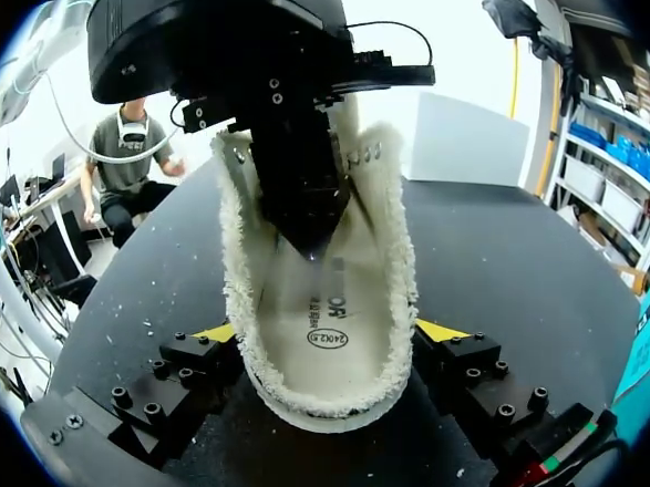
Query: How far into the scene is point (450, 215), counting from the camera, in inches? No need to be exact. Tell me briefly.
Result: That's 10 in.
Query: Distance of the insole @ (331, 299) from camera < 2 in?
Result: No
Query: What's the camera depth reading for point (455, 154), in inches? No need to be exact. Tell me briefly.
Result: About 12 in.
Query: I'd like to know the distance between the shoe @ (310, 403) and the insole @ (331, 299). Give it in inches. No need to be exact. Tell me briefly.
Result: Estimated: 2 in.
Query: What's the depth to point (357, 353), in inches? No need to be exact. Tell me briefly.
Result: It's about 3 in away.
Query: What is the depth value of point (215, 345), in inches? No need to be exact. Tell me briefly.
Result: Somewhere near 3 in.
